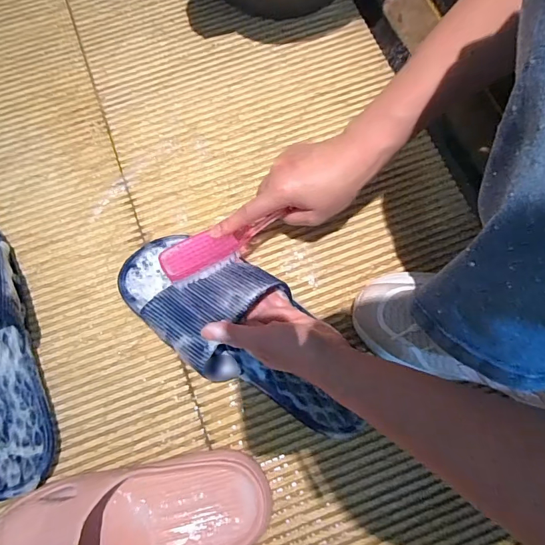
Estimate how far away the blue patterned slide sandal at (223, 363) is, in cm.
38.6
